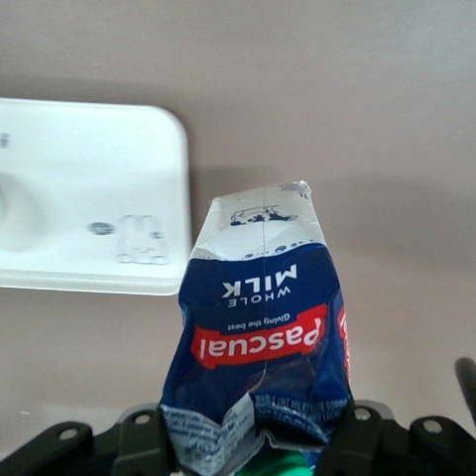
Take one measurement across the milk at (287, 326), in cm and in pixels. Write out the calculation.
Physical size: about 5.4 cm
Opposite edges: (181, 335), (345, 322)
Size in the image = sqrt((345 - 181)^2 + (335 - 322)^2) = 165 px
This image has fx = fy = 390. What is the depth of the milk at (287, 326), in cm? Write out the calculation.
Depth = focal length * physical size / size in the image = 390 * 5.4 / 165 = 12.8 cm
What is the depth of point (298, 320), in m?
0.12
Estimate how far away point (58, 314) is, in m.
0.50
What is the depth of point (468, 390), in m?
0.12
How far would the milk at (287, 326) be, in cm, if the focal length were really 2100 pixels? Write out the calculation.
Depth = focal length * physical size / size in the image = 2100 * 5.4 / 165 = 68.7 cm
